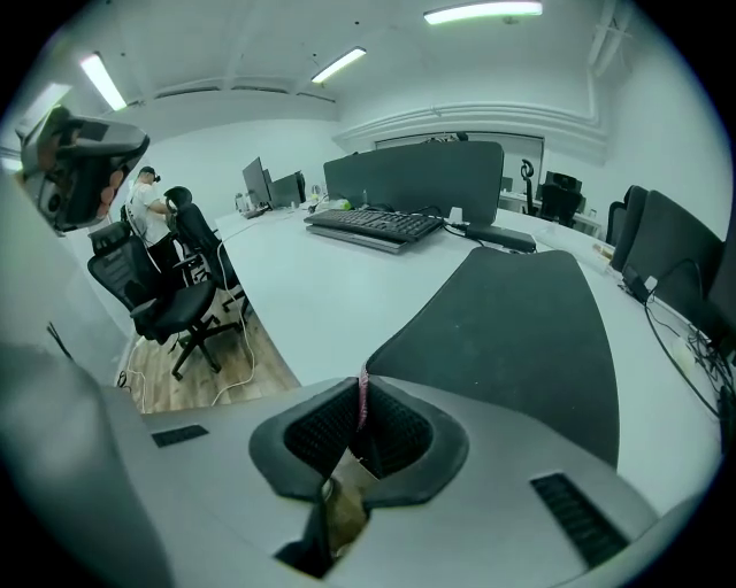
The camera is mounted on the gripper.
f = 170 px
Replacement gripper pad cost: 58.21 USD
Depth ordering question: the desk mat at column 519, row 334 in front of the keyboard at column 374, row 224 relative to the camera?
yes
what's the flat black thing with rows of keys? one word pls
Keyboard
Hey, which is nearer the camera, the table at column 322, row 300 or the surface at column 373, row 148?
the table at column 322, row 300
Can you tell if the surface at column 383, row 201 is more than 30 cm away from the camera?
yes
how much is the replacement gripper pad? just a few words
58.21 USD
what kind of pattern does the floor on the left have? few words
Wood grain planks
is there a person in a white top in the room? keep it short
Yes, on the left
